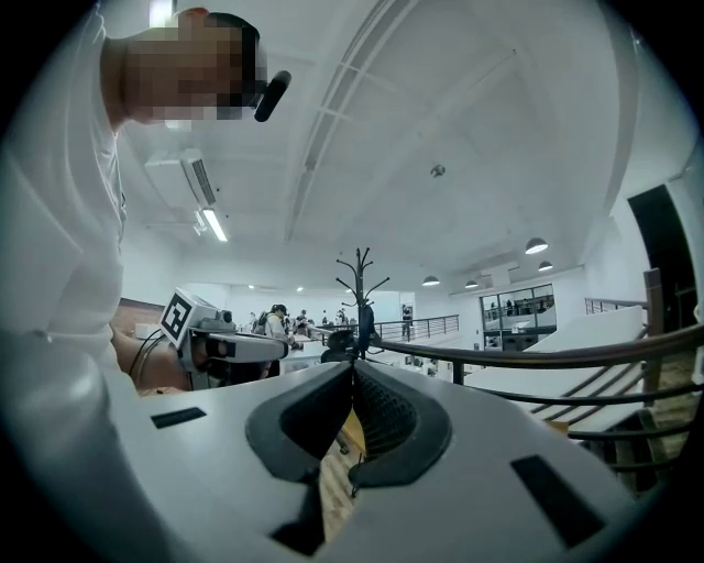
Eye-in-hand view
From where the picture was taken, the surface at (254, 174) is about 2220 mm away.
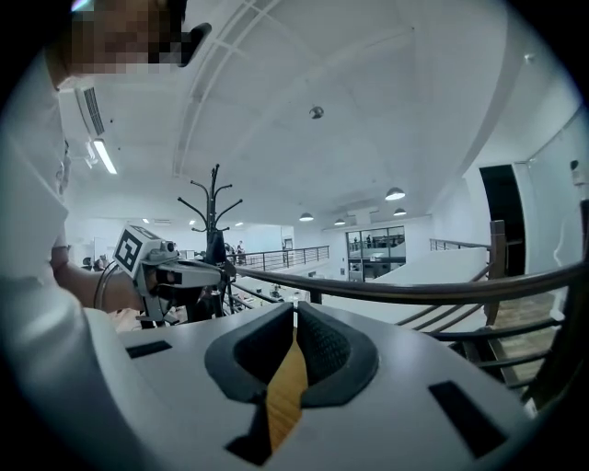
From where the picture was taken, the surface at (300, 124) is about 2428 mm away.
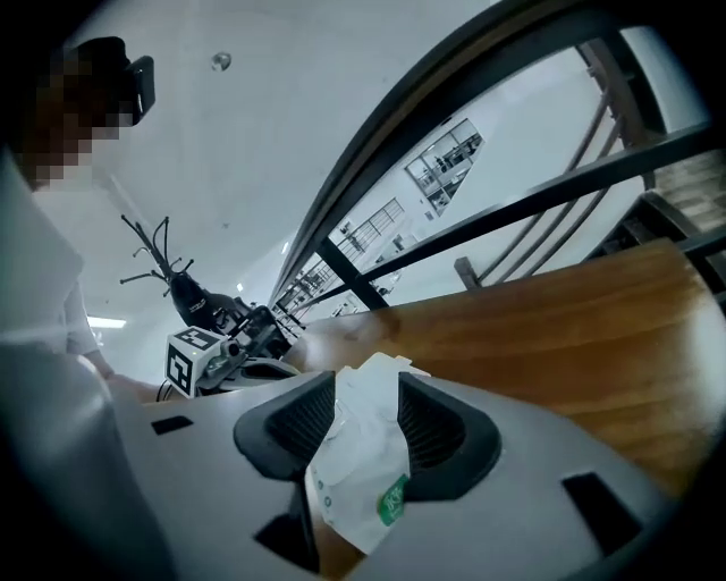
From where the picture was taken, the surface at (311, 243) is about 499 mm away.
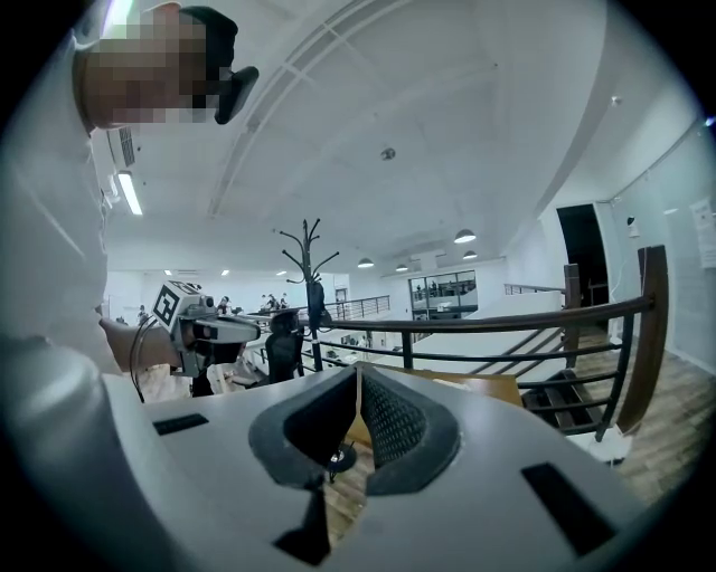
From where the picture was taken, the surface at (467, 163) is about 2685 mm away.
